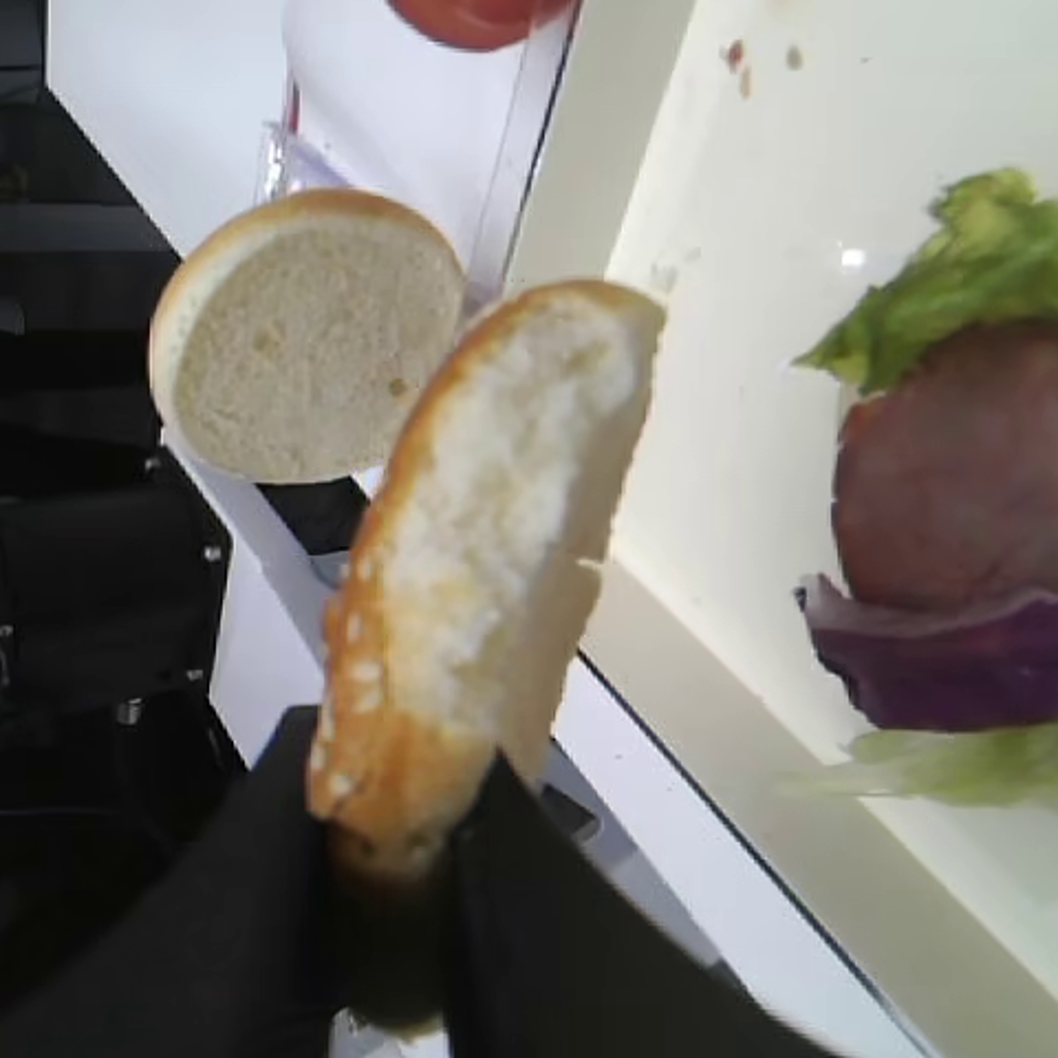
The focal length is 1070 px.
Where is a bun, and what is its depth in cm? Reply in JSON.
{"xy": [303, 331], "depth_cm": 29.3}
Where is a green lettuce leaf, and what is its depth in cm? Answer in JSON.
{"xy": [1008, 254], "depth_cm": 14.2}
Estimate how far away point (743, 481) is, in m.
0.241
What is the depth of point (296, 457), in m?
0.322
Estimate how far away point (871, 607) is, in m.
0.187
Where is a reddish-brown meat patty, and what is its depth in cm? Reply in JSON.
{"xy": [964, 463], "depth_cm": 17.0}
